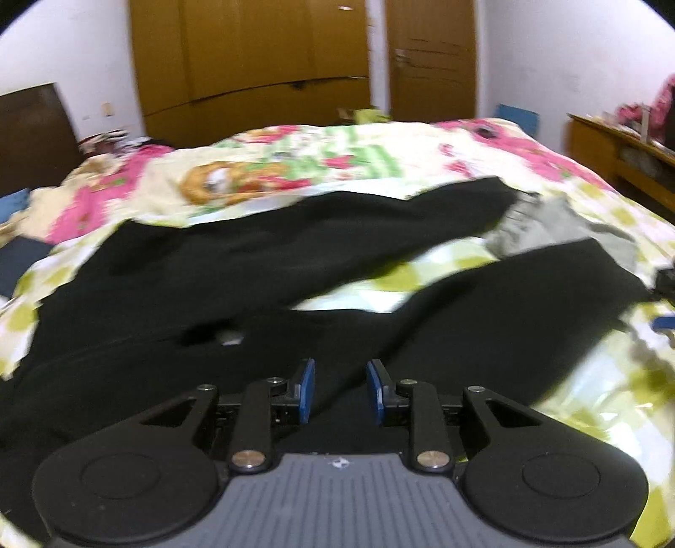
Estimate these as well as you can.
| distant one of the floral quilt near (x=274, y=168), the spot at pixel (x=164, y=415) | the floral quilt near (x=274, y=168) |
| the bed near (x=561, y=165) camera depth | 71 cm |
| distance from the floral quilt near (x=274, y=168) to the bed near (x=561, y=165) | 81 cm |
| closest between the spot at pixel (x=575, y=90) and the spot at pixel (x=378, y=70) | the spot at pixel (x=575, y=90) |
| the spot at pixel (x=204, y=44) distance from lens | 144 cm |
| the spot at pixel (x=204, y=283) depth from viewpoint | 31 cm |
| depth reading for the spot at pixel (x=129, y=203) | 59 cm |
